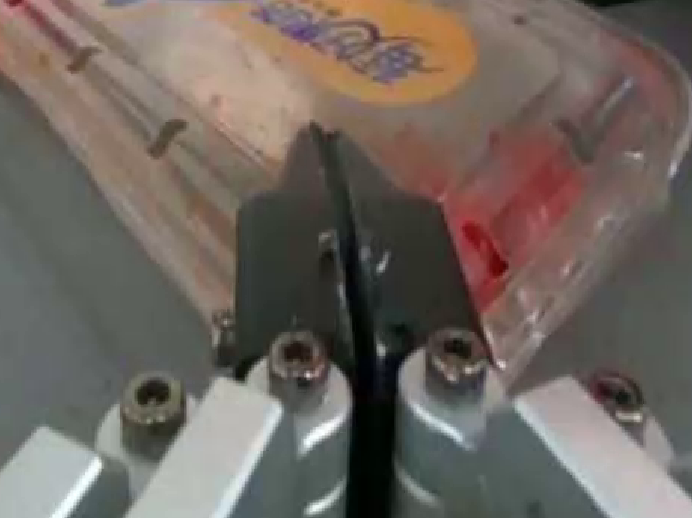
| pixel (67, 276) distance from viewpoint | 17.0 centimetres |
| pixel (369, 242) distance from viewpoint | 12.1 centimetres |
| pixel (39, 189) distance from viewpoint | 18.6 centimetres |
| pixel (205, 239) distance from viewpoint | 16.8 centimetres |
| pixel (128, 423) distance from viewpoint | 9.2 centimetres |
| pixel (302, 404) distance from viewpoint | 9.6 centimetres |
| spatial distance pixel (52, 276) to pixel (128, 423) | 8.9 centimetres |
| depth reading for pixel (52, 276) | 16.9 centimetres |
